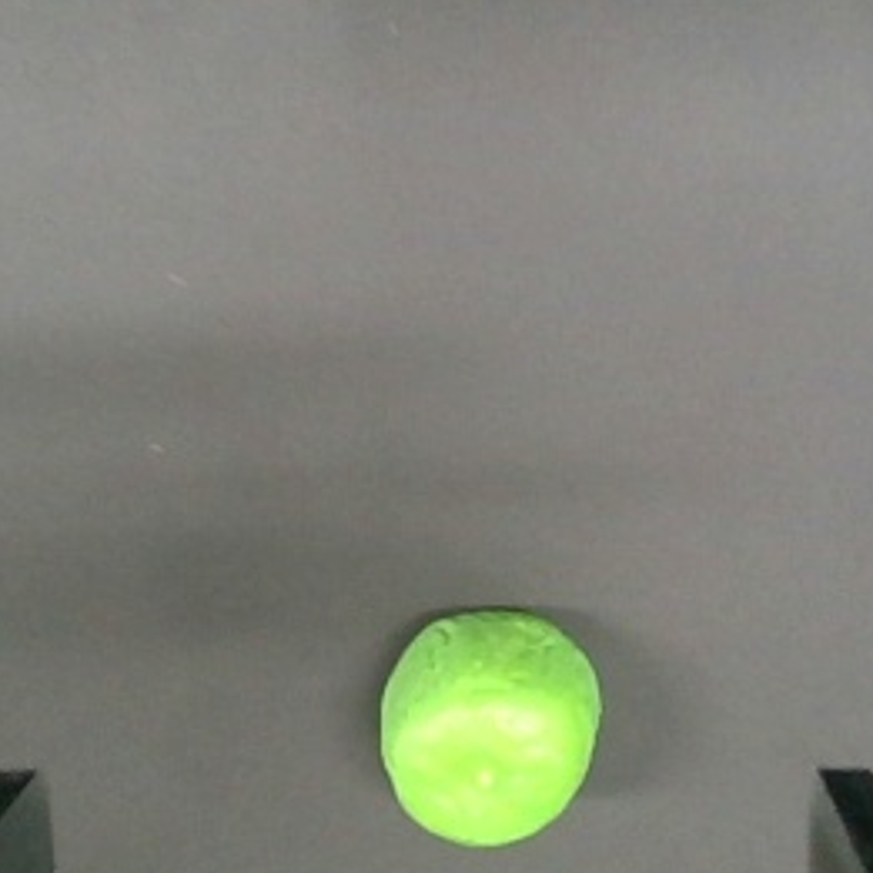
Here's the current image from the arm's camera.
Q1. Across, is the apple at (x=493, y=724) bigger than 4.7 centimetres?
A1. Yes.

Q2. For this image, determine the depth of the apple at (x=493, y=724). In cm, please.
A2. 42.0 centimetres.

